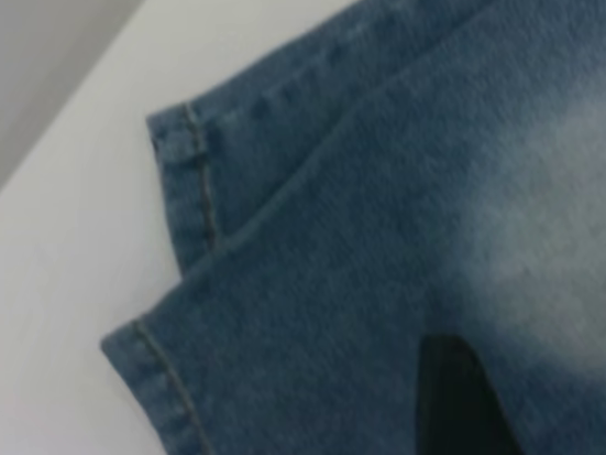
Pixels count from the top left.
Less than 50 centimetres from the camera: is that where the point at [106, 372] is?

yes

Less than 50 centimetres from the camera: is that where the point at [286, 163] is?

yes

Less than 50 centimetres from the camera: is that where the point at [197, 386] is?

yes

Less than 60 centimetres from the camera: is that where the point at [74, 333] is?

yes

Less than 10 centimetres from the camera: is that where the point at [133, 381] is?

no

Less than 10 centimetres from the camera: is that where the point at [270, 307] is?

no

